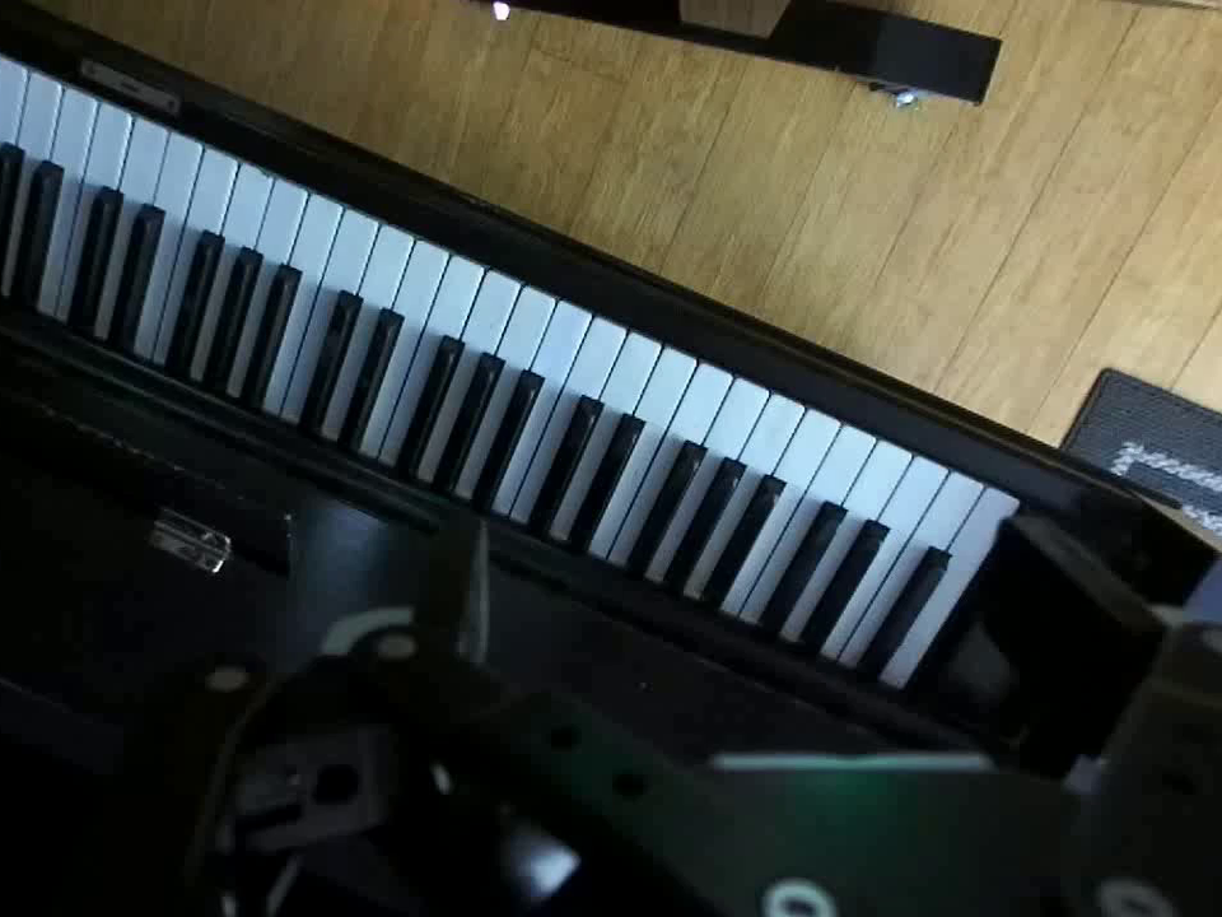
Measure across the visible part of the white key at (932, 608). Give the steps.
Actual size ≈ 14.1 cm
Edge pixels: (886, 683), (1003, 493)
Size in the image = √((1003 - 886)² + (683 - 493)²) = 223 px
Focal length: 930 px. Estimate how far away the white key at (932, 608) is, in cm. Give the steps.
Distance from the camera = focal length × actual size / size in the image = 930 × 14.1 / 223 = 58.8 cm
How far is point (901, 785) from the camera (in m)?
0.096
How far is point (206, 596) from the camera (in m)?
0.480
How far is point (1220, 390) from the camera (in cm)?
119.4
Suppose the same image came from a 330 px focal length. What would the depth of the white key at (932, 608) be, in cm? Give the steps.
Distance from the camera = focal length × actual size / size in the image = 330 × 14.1 / 223 = 20.9 cm
